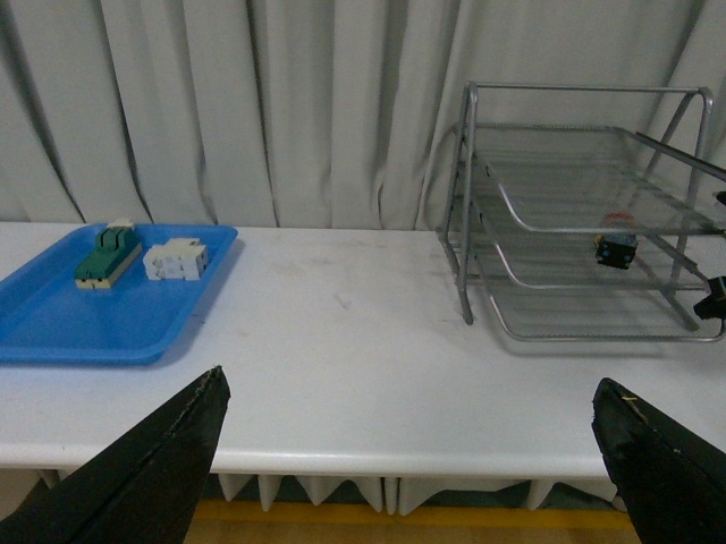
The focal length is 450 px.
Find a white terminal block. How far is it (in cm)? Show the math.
Location: (177, 258)
Endpoints: (143, 259), (208, 259)
Span in the image = 208 - 143 = 65 px
Physical span ≈ 8.5 cm
Depth = focal length × physical span / span in the image = 450 × 8.5 / 65 = 58.8 cm
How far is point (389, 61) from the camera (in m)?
0.625
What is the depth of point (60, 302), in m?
0.585
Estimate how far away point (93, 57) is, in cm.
61.0
